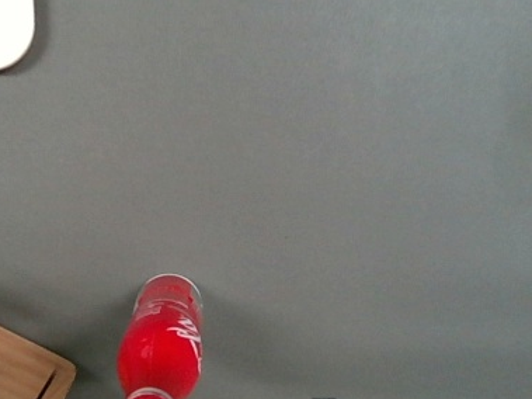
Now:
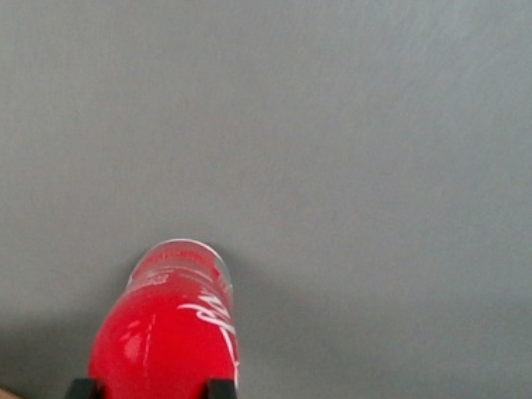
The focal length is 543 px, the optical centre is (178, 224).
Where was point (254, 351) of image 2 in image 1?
[227, 331]
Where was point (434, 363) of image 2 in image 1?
[352, 343]
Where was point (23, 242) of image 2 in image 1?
[66, 248]
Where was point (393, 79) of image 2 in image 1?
[332, 146]
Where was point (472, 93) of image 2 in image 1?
[387, 159]
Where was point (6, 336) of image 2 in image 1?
[51, 313]
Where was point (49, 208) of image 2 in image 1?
[86, 225]
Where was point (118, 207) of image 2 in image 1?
[135, 226]
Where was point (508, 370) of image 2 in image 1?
[403, 350]
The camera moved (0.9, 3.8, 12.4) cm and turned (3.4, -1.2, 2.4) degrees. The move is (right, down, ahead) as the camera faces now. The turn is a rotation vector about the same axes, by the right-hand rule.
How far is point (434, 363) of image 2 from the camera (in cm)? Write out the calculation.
In image 1: (352, 343)
Lens distortion: small
Without the rotation = (352, 343) rotated by (-3.4, 1.2, -2.4) degrees = (373, 370)
Disparity in x = 373 - 434 = -61 px
Pixels from centre = 373 - 178 = 195 px
Depth = (focal length * move right - pixels from centre * move ahead) / disparity = (543 * 0.9 - 195 * 12.4) / (-61) = (488.7 - 2418) / (-61) = -1929.3 / (-61) = 31.6 cm
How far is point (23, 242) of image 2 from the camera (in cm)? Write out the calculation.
In image 1: (66, 248)
Lens distortion: small
Without the rotation = (66, 248) rotated by (-3.4, 1.2, -2.4) degrees = (79, 285)
Disparity in x = 79 - 23 = 56 px
Pixels from centre = 79 - 178 = -99 px
Depth = (focal length * move right - pixels from centre * move ahead) / disparity = (543 * 0.9 - (-99) * 12.4) / 56 = (488.7 - (-1227.6)) / 56 = 1716.3 / 56 = 30.6 cm
